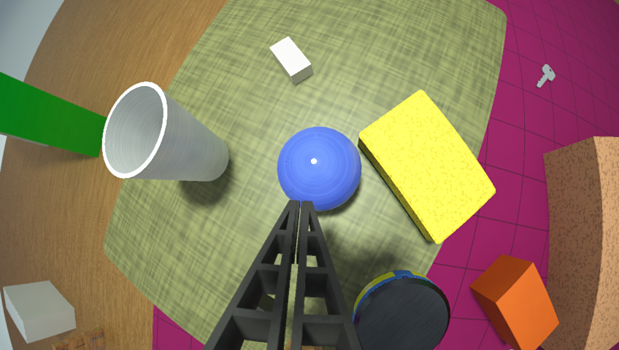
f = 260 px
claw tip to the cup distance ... 0.10 m
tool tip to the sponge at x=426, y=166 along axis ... 0.07 m
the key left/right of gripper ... right
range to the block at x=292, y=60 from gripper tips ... 0.17 m
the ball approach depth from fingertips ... 0.05 m
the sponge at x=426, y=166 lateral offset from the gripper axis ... 0.09 m right
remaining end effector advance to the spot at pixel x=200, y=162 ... 0.07 m
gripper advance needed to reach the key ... 0.16 m
